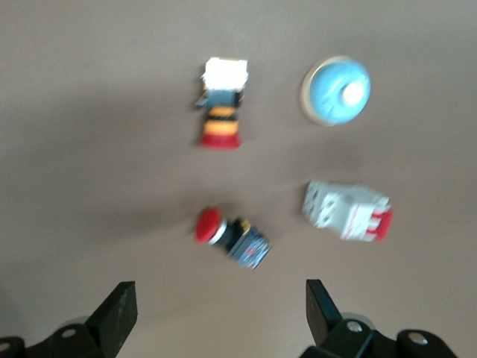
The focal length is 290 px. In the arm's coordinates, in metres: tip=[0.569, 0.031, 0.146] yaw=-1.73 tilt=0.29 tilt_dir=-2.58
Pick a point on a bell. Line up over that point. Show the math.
Bell: at (335, 91)
Spot straight below the gripper: (200, 190)
Error right in the picture ≈ 0.128 m
Error up in the picture ≈ 0.100 m
Picture right, in the arm's axes = (cos(yaw), sin(yaw)) = (cos(-1.73), sin(-1.73)) = (-0.159, -0.987)
Picture up, in the arm's axes = (-sin(yaw), cos(yaw)) = (0.987, -0.159)
Move = error right * picture right + error up * picture up = 0.128 * (-0.159, -0.987) + 0.100 * (0.987, -0.159) = (0.078, -0.142) m
Target = tip + move = (0.569, 0.031) + (0.078, -0.142) = (0.647, -0.111) m
Length of the move = sqrt(0.078^2 + (-0.142)^2) = 0.162 m
Lined up before the move (within 0.02 m)? 0.162 >= 0.02, so no
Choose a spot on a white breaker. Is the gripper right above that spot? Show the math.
White breaker: at (346, 211)
Spot straight below the gripper: (200, 190)
Error right in the picture ≈ 0.139 m
Error up in the picture ≈ -0.013 m
Picture right, in the arm's axes = (cos(yaw), sin(yaw)) = (cos(-1.73), sin(-1.73)) = (-0.159, -0.987)
Picture up, in the arm's axes = (-sin(yaw), cos(yaw)) = (0.987, -0.159)
Move = error right * picture right + error up * picture up = 0.139 * (-0.159, -0.987) + (-0.013) * (0.987, -0.159) = (-0.035, -0.135) m
Target = tip + move = (0.569, 0.031) + (-0.035, -0.135) = (0.534, -0.104) m
Length of the move = sqrt((-0.035)^2 + (-0.135)^2) = 0.139 m
Lined up (within 0.02 m)? 0.139 >= 0.02, so no
